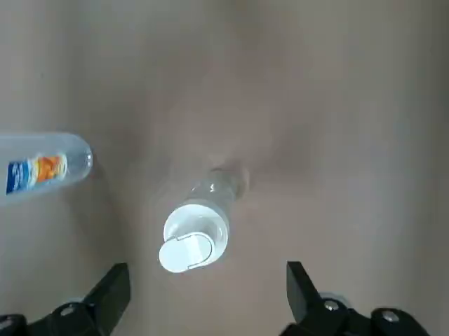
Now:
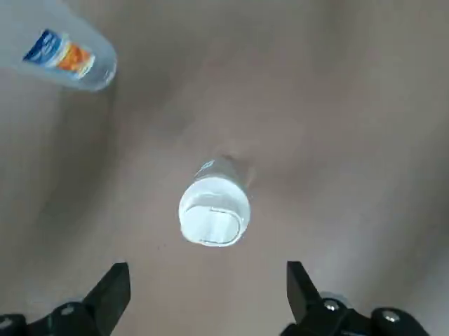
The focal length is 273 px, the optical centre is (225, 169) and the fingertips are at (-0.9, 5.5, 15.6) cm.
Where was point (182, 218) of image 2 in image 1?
[160, 256]
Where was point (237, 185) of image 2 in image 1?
[204, 204]
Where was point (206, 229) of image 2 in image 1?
[184, 257]
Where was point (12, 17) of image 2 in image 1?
out of view
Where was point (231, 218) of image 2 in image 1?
[201, 237]
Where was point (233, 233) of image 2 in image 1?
[207, 251]
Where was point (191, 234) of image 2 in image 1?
[171, 267]
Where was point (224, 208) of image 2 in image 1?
[190, 232]
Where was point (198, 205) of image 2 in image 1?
[167, 240]
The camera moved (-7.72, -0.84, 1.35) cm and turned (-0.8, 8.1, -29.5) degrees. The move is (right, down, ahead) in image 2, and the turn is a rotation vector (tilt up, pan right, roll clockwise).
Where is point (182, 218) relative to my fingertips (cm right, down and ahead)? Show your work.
In image 1: (160, 256)
Lens distortion: small
Corrected for the turn = (160, 256) rotated by (0.8, -8.1, 29.5) degrees = (83, 201)
Parallax in x = 83 - 182 = -99 px
Pixels from centre = 83 - 225 = -142 px
Depth = (focal length · move right - pixels from centre · move ahead) / parallax = (273 · (-7.72) - (-142) · 1.35) / (-99) = (-2107.56 - (-191.7)) / (-99) = -1915.86 / (-99) = 19.4 cm
Right of the camera = (x - centre x) · depth / focal length = (182 - 225) · 19.4 / 273 = -3.1 cm
Down from the camera = (y - centre y) · depth / focal length = (218 - 169) · 19.4 / 273 = 3.5 cm
From the fingertips = (right, down, depth) - fingertips = (-3.1, 3.5, 19.4) - (-0.9, 5.5, 15.6) = (-2.2, -2.0, 3.8) cm
Between the fingers? no
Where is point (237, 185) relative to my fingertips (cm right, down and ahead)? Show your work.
In image 1: (204, 204)
Lens distortion: small
Corrected for the turn = (204, 204) rotated by (0.8, -8.1, 29.5) degrees = (152, 176)
Parallax in x = 152 - 237 = -85 px
Pixels from centre = 152 - 225 = -73 px
Depth = (focal length · move right - pixels from centre · move ahead) / parallax = (273 · (-7.72) - (-73) · 1.35) / (-85) = (-2107.56 - (-98.55)) / (-85) = -2009.01 / (-85) = 23.6 cm
Right of the camera = (x - centre x) · depth / focal length = (237 - 225) · 23.6 / 273 = 1.0 cm
Down from the camera = (y - centre y) · depth / focal length = (185 - 169) · 23.6 / 273 = 1.4 cm
From the fingertips = (right, down, depth) - fingertips = (1.0, 1.4, 23.6) - (-0.9, 5.5, 15.6) = (1.9, -4.1, 8.0) cm
Between the fingers? no
